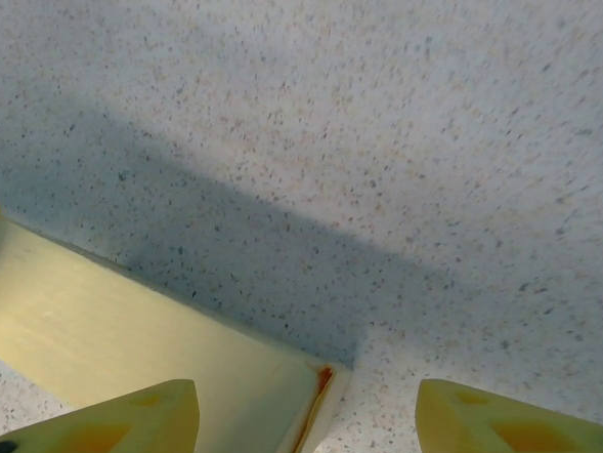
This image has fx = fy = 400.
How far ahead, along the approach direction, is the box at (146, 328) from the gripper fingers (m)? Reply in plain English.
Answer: The approach-axis offset between the TCP and the box at (146, 328) is 0.032m.
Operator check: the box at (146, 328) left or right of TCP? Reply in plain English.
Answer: To center on the box at (146, 328), the arm must translate left.
